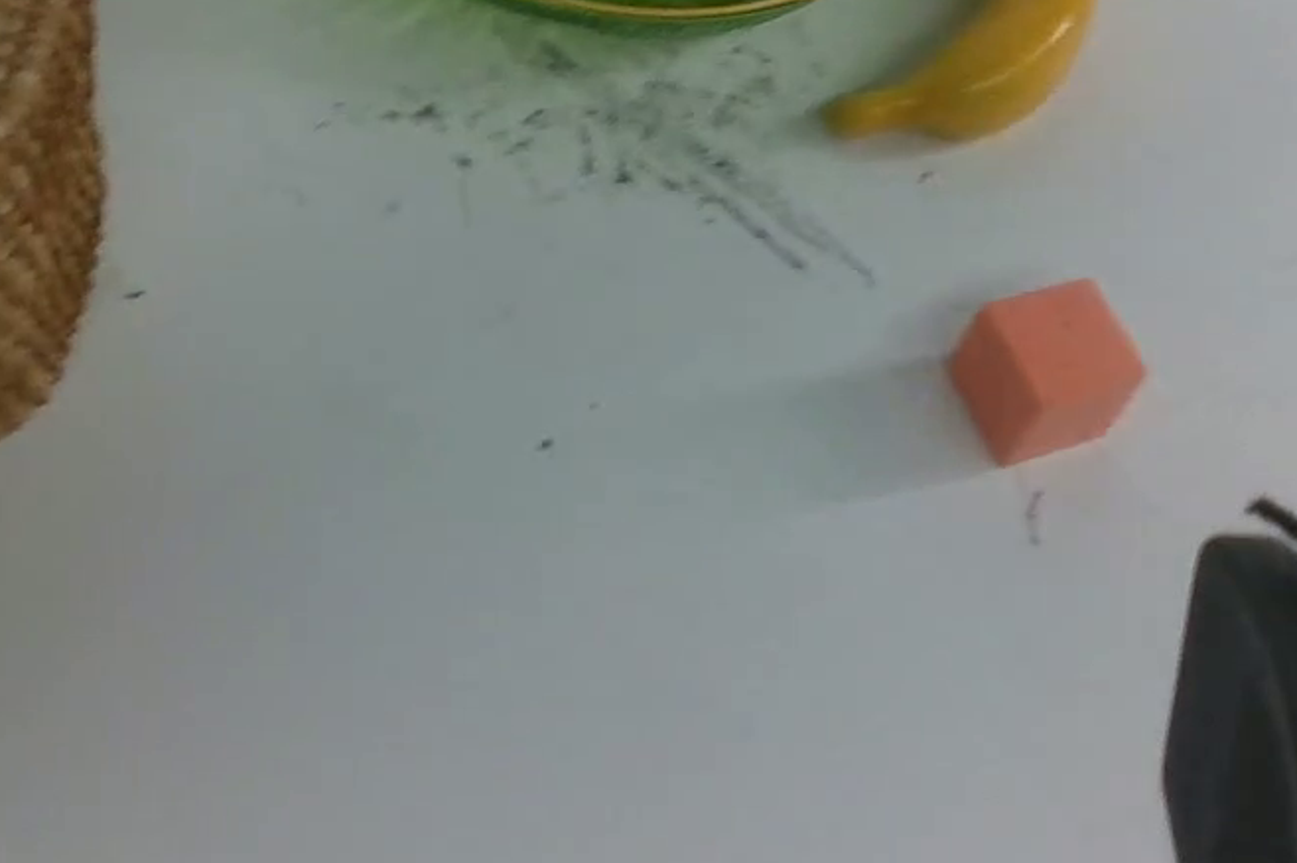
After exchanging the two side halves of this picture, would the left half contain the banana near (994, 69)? yes
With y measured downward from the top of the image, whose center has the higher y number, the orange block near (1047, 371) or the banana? the orange block
